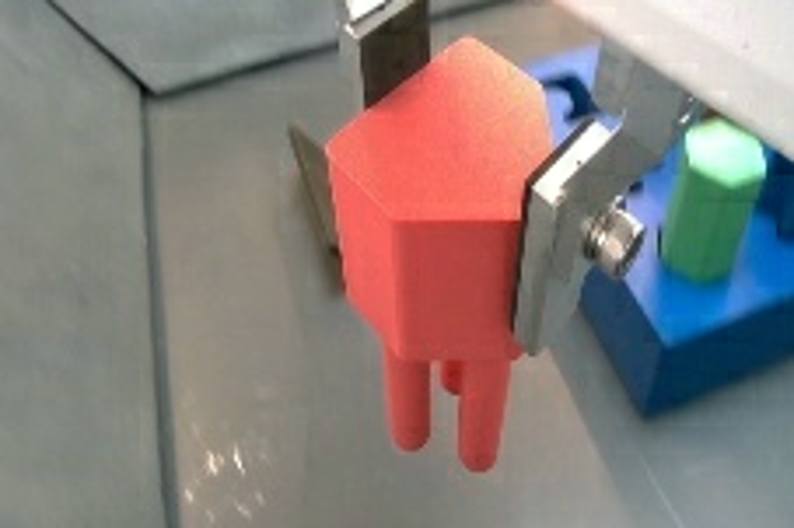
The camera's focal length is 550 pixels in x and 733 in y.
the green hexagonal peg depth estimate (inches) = 10
